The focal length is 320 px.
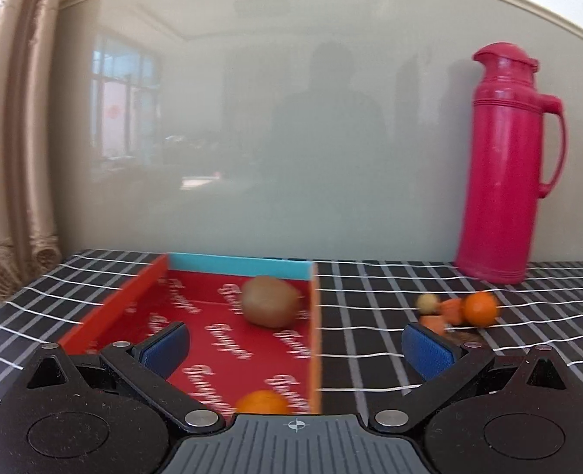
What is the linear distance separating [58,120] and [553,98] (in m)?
0.919

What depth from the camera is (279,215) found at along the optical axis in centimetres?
55.5

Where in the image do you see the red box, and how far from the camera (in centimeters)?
(115, 316), 24.3 centimeters

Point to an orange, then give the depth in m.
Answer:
(263, 403), 0.171 m

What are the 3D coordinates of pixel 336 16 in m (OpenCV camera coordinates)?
(0.075, -0.380, 0.460)

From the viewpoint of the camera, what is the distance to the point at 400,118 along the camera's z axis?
1.650 feet

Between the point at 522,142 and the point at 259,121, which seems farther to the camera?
the point at 259,121

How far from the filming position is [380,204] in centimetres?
54.2

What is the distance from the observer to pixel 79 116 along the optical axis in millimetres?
517

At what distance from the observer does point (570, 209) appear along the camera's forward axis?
514 mm

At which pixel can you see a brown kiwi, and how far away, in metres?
[270, 301], 0.306 metres

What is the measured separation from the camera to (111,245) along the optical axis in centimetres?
58.2

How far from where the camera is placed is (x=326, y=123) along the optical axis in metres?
0.513

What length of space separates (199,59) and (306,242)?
37.8 centimetres

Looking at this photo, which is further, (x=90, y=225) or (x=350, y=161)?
(x=90, y=225)

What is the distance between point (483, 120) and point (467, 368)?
475 mm

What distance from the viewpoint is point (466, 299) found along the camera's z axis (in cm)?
32.7

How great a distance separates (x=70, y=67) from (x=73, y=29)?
94 millimetres

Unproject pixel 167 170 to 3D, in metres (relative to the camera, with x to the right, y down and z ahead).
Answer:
(-0.222, -0.120, 0.542)

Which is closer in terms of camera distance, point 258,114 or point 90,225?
point 258,114
